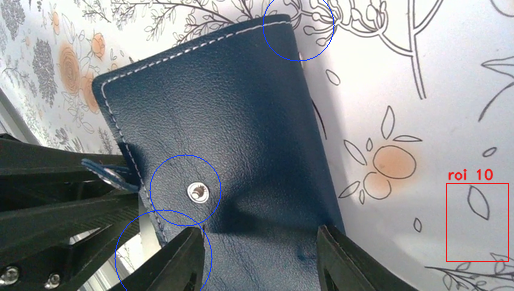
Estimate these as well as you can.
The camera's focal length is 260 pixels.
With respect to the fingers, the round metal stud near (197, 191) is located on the left.
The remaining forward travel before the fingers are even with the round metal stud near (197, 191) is 0.4 in.
